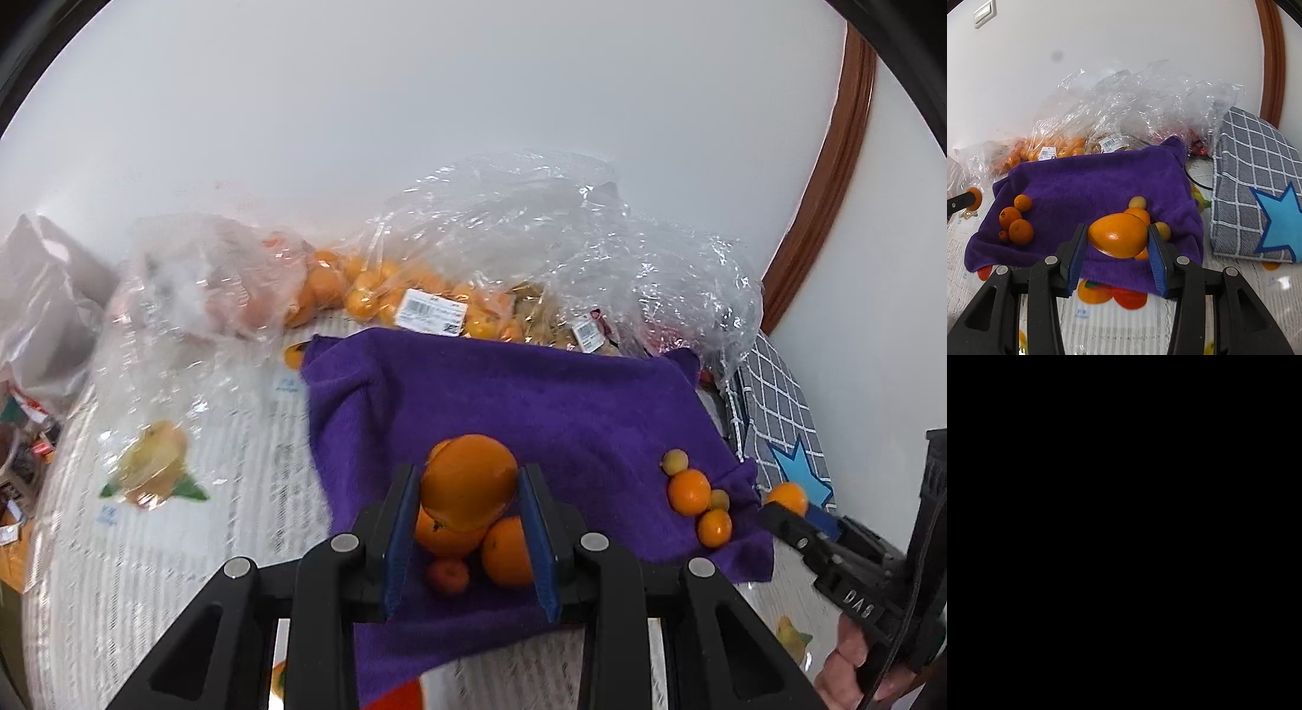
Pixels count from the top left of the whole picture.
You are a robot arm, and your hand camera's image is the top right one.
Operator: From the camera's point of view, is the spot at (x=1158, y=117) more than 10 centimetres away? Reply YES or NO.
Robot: YES
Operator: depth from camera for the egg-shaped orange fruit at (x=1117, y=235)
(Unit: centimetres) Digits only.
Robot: 10.2
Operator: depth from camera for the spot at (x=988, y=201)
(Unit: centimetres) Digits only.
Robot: 30.4
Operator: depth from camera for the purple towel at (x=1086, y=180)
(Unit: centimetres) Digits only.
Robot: 31.1
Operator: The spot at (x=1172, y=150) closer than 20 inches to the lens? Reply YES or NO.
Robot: YES
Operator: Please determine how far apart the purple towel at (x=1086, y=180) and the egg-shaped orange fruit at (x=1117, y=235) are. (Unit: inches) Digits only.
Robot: 8.7
